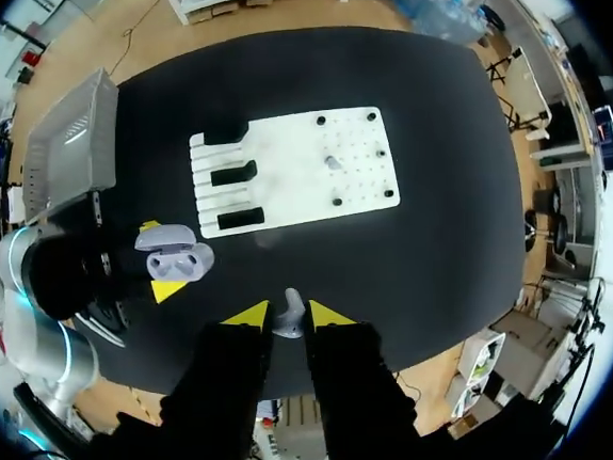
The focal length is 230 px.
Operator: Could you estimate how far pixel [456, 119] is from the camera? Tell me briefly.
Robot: Close to 12.6 in.
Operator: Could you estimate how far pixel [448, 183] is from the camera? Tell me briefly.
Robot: Close to 12.9 in.
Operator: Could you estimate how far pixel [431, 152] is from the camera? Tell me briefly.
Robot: Close to 12.7 in.
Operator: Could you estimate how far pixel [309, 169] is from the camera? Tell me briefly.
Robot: Close to 12.0 in.
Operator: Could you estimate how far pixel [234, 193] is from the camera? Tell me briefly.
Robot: Close to 11.8 in.
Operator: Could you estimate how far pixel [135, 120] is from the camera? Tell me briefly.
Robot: Close to 11.0 in.
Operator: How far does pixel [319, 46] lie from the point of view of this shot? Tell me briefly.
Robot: That's 11.5 in.
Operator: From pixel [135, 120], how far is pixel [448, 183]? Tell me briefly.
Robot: About 22.1 in.
